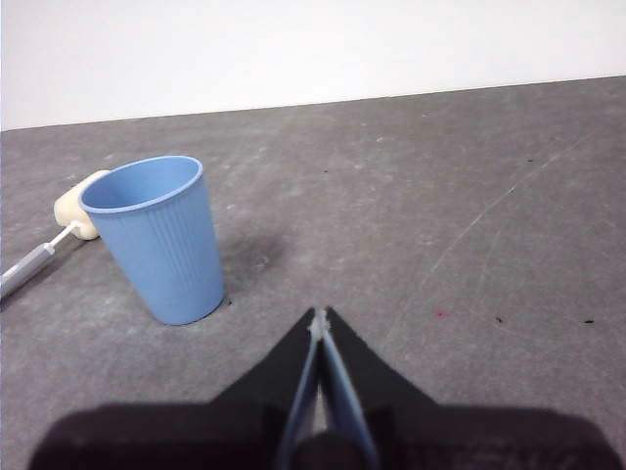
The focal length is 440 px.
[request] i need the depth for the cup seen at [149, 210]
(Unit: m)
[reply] 0.243 meters.
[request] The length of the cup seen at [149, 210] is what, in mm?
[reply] It comes to about 116 millimeters.
